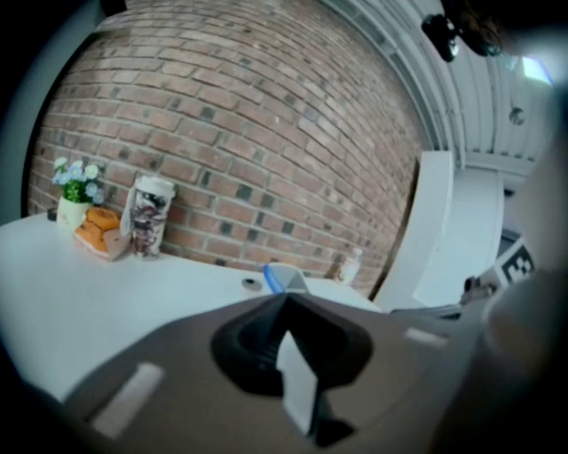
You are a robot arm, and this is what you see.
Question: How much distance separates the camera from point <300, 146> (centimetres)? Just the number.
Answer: 40

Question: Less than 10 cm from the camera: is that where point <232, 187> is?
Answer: no

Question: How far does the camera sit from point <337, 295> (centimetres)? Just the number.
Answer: 45

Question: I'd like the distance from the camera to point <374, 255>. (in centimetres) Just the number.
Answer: 78

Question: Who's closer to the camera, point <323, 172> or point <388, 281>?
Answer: point <323, 172>

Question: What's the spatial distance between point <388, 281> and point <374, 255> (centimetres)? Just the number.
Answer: 29

